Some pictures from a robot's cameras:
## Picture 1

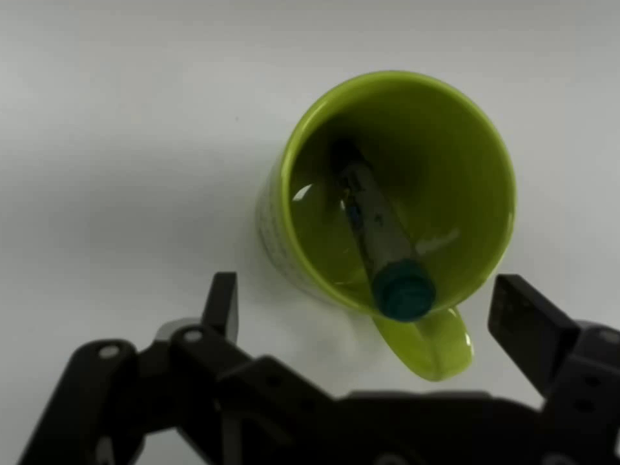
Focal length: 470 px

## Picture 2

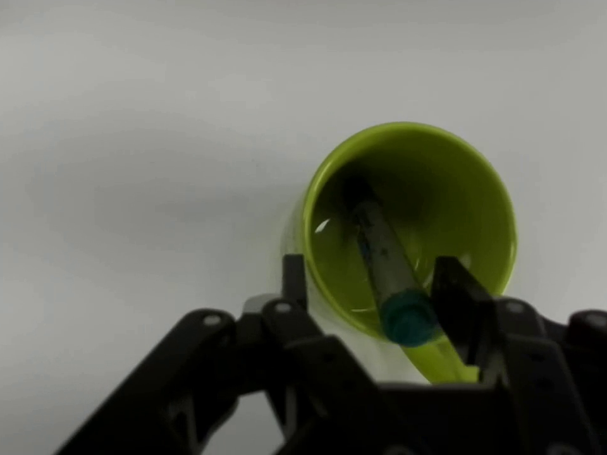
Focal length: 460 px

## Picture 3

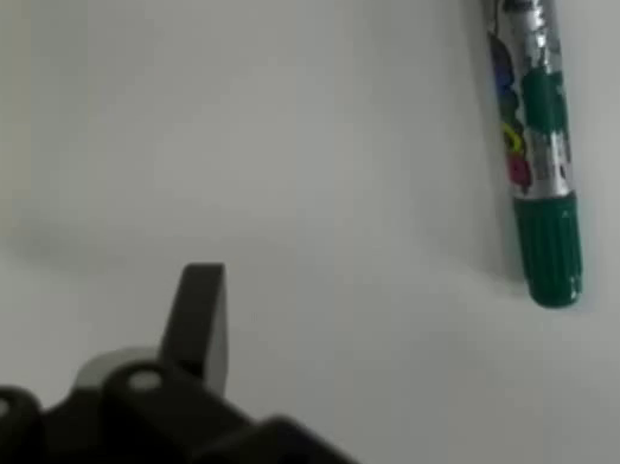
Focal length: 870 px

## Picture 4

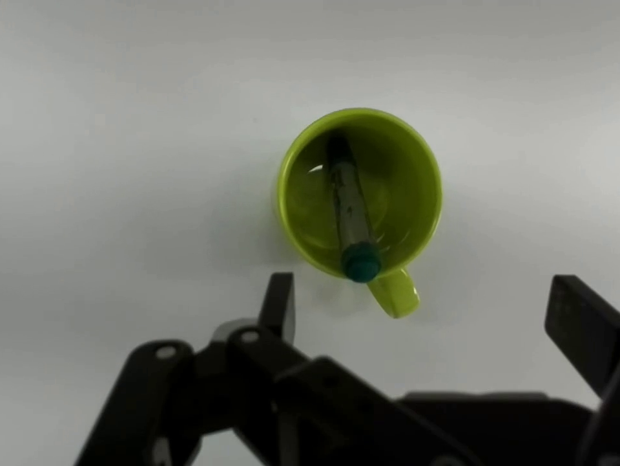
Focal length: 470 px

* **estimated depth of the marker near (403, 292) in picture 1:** 150 mm
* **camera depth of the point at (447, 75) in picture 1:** 274 mm
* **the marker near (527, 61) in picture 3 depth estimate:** 233 mm
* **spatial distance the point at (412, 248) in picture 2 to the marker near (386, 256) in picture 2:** 85 mm
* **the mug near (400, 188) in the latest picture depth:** 297 mm
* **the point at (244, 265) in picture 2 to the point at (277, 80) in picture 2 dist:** 112 mm
